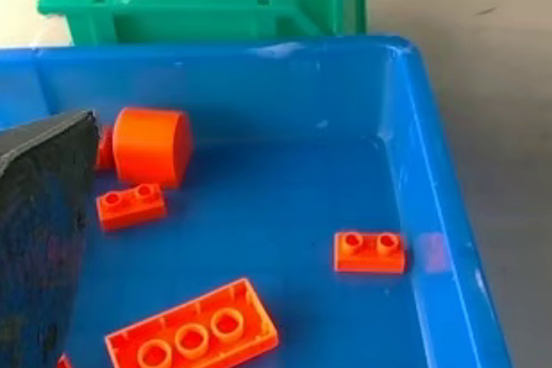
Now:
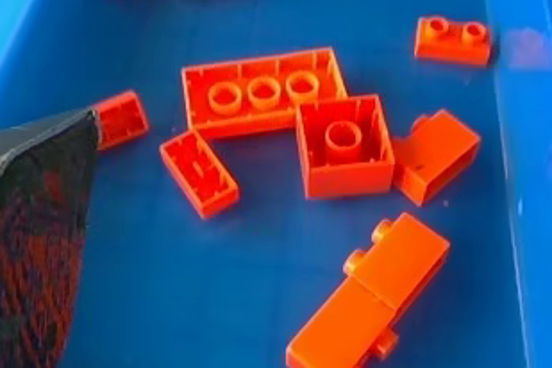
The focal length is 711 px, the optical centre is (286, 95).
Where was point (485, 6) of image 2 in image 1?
[396, 208]
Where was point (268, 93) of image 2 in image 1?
[196, 341]
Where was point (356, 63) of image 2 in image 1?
[280, 287]
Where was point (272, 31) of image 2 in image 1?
[197, 260]
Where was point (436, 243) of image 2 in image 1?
out of view
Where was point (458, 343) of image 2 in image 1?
out of view
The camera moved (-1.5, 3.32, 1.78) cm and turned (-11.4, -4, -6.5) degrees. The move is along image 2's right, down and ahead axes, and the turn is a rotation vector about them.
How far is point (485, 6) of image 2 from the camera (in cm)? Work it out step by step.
Same point in image 1: (396, 208)
Lens distortion: small
Without the rotation = (396, 208) rotated by (11.4, 4, 6.5) degrees = (440, 81)
Disparity in y = 81 - 6 = 75 px
Pixels from centre = 81 - 95 = -14 px
Depth = (focal length * move down - pixels from centre * move ahead) / disparity = (711 * 3.32 - (-14) * 1.78) / 75 = (2360.52 - (-24.92)) / 75 = 2385.44 / 75 = 31.8 cm
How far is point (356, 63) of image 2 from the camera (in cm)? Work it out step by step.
Same point in image 1: (280, 287)
Lens distortion: small
Without the rotation = (280, 287) rotated by (11.4, 4, 6.5) degrees = (316, 142)
Disparity in y = 142 - 63 = 79 px
Pixels from centre = 142 - 95 = 47 px
Depth = (focal length * move down - pixels from centre * move ahead) / disparity = (711 * 3.32 - 47 * 1.78) / 79 = (2360.52 - 83.66) / 79 = 2276.86 / 79 = 28.8 cm
